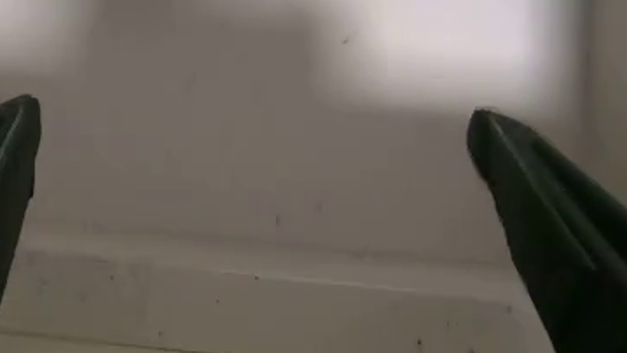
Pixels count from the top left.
Could you estimate how far the surface at <414, 46> is from the camera?
A. 27.8 cm
B. 40.5 cm
=> A. 27.8 cm
For this image, determine the depth of the surface at <114, 109>.
A. 50.2 cm
B. 185.0 cm
C. 26.2 cm
D. 96.4 cm
=> C. 26.2 cm
Estimate depth: the surface at <128, 0>.
A. 48.2 cm
B. 26.1 cm
=> B. 26.1 cm
What's the distance from my viewpoint to the surface at <521, 91>?
A. 28.4 cm
B. 72.3 cm
C. 45.3 cm
=> A. 28.4 cm
